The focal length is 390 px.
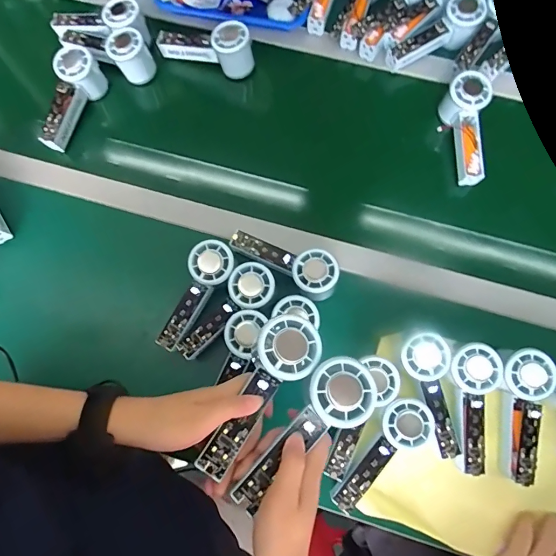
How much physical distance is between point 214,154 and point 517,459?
91.5cm

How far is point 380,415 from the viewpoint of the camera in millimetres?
450

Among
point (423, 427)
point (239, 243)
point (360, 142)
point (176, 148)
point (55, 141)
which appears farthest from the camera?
point (176, 148)

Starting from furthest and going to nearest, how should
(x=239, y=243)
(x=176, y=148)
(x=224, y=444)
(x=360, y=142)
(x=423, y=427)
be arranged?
(x=176, y=148), (x=360, y=142), (x=239, y=243), (x=423, y=427), (x=224, y=444)

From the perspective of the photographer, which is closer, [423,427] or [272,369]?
[272,369]

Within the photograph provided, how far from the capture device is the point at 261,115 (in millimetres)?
916

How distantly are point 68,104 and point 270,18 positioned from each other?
345 millimetres

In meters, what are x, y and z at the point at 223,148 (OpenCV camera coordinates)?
(-0.143, -0.338, 1.020)

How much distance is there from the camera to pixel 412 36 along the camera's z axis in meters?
0.599

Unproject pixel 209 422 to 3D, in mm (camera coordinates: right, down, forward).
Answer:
(-57, 119, 323)

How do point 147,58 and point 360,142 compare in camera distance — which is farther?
point 360,142

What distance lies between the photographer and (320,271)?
485mm

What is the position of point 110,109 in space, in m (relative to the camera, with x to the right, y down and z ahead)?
(-0.277, -0.279, 0.646)

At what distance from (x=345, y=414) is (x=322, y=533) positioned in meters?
0.879

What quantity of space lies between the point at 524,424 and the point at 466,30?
1.838 ft

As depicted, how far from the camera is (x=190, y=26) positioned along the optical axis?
0.659m

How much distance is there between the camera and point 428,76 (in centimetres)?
62.5

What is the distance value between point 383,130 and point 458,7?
0.855ft

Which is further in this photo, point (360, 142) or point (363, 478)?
point (360, 142)

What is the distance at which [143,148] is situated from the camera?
3.335 ft

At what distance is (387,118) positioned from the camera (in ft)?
2.524

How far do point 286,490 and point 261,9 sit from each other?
26.80 inches

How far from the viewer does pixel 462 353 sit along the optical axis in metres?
0.458
